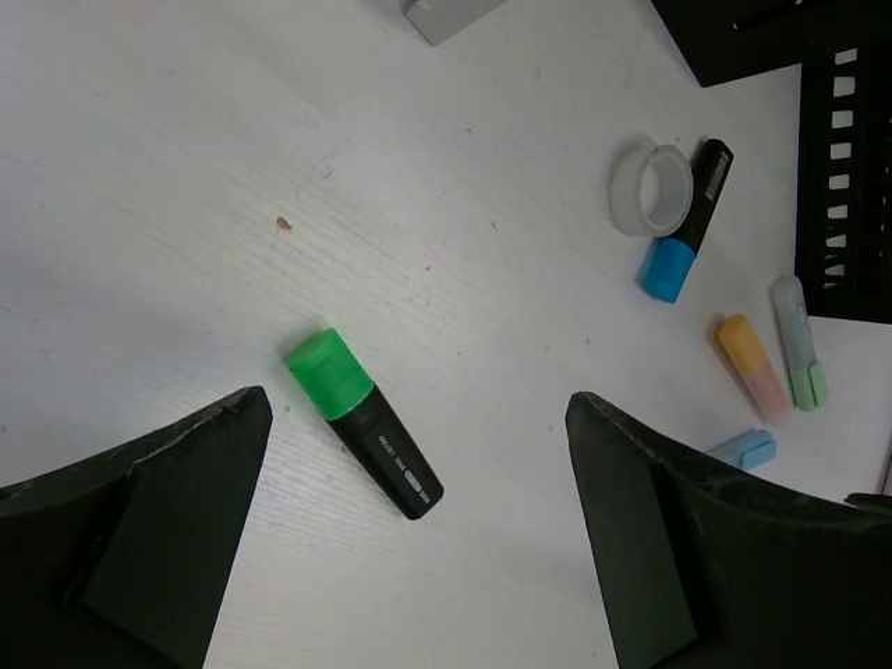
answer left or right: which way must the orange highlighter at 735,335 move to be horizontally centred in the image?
left
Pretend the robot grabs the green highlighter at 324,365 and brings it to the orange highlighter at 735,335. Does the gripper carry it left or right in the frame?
right
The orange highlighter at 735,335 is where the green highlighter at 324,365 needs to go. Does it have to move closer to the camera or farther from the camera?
farther
